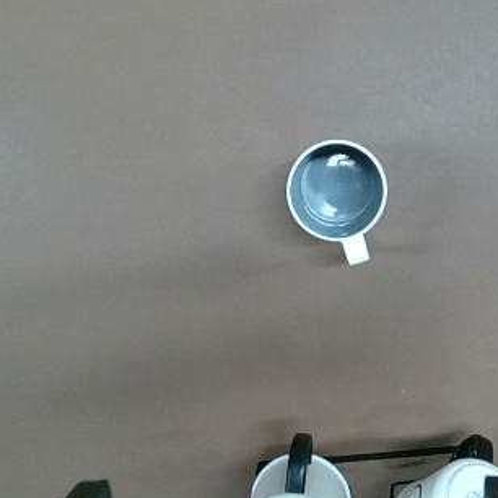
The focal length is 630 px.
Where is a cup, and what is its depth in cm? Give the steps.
Position in the image: (339, 183)
Opposite edges: (322, 238), (351, 142)
Apparent size = √((351 − 322)² + (238 − 142)²) = 100 px
True size ≈ 9.3 cm
Distance = focal length × true size ÷ apparent size = 630 × 9.3 ÷ 100 = 58.6 cm
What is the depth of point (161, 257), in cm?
63.0
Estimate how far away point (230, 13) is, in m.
0.587
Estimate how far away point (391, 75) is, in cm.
59.3
